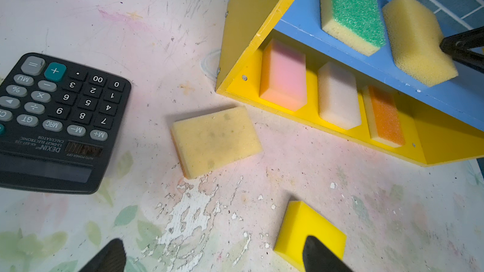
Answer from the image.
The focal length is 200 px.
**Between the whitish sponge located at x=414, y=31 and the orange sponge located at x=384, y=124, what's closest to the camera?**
the whitish sponge

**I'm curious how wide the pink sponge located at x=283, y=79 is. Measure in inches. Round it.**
approx. 3 in

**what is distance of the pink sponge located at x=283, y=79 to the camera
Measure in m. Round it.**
approx. 0.33 m

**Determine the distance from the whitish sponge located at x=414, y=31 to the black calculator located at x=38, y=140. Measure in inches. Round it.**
approx. 17 in

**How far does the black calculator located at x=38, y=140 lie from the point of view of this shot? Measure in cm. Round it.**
approx. 20 cm

